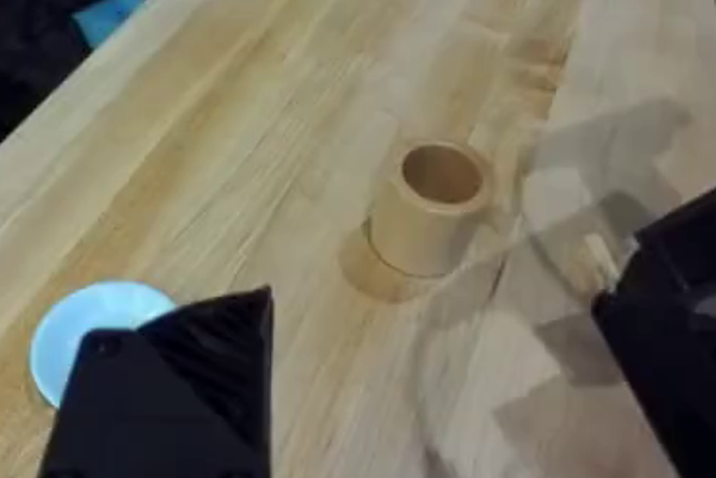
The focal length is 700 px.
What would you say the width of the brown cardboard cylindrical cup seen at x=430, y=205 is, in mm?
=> Somewhere near 55 mm.
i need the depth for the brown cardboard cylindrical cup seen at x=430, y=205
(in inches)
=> Somewhere near 14.5 in.
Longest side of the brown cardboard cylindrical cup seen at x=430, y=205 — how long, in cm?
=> Around 7.8 cm long.
